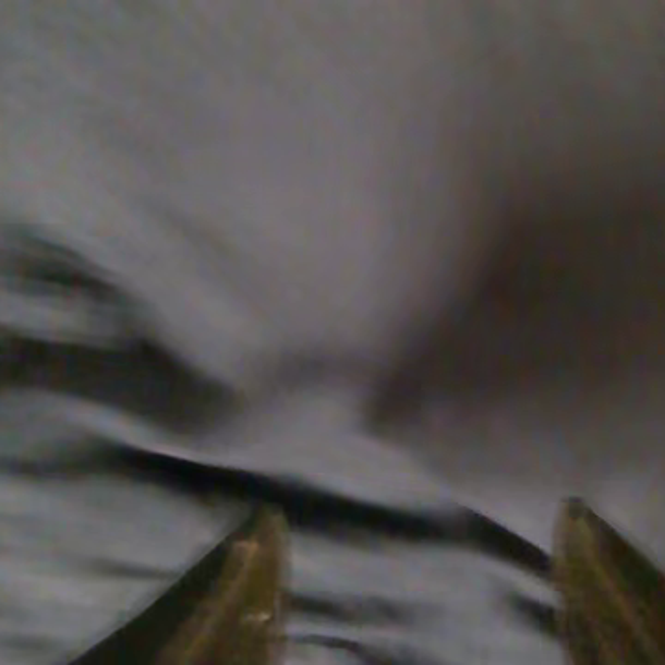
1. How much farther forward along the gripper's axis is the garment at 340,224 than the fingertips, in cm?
~10.7 centimetres
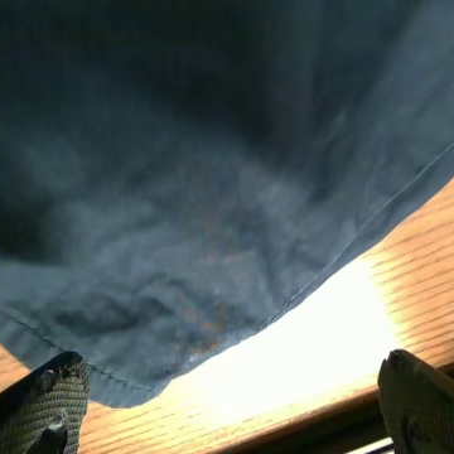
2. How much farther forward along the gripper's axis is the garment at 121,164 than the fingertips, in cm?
~4.6 centimetres
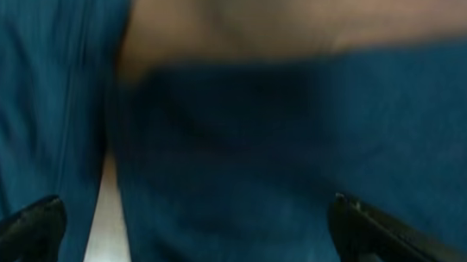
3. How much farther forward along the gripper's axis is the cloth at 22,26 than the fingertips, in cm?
~7.3 centimetres
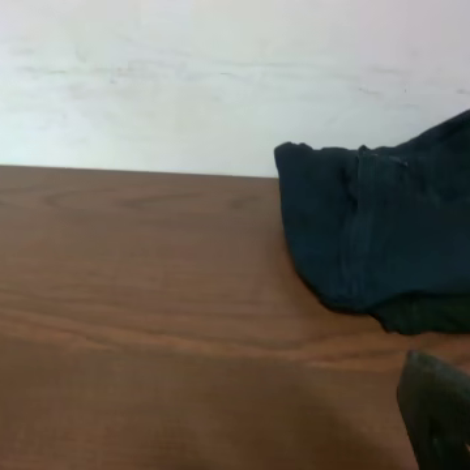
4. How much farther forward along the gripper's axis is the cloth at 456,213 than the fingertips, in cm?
~30.0 centimetres
